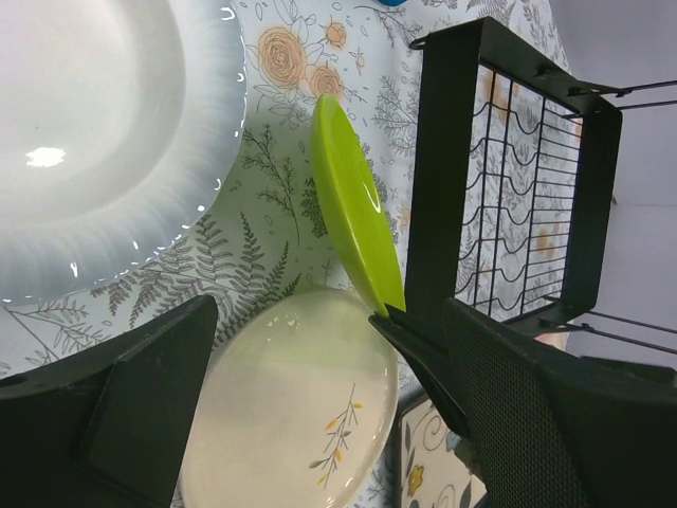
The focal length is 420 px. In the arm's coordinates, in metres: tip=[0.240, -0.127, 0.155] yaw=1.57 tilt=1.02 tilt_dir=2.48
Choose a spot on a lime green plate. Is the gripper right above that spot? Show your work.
Lime green plate: pixel (353, 214)
Going straight down, the gripper lands at: (166, 264)
Gap right in the picture ≈ 0.049 m
Gap up in the picture ≈ 0.032 m
Picture right, in the arm's axes = (cos(yaw), sin(yaw)) = (cos(1.57), sin(1.57)) = (0.001, 1.000)
Picture up, in the arm's axes = (-sin(yaw), cos(yaw)) = (-1.000, 0.001)
Move = gap right × picture right + gap up × picture up = 0.049 × (0.001, 1.000) + 0.032 × (-1.000, 0.001) = (-0.032, 0.049) m
Goal = tip + move = (0.240, -0.127) + (-0.032, 0.049) = (0.208, -0.078) m
Length of the move = √((-0.032)² + 0.049²) = 0.059 m
Lined up (within 0.02 m)? 0.059 ≥ 0.02, so no
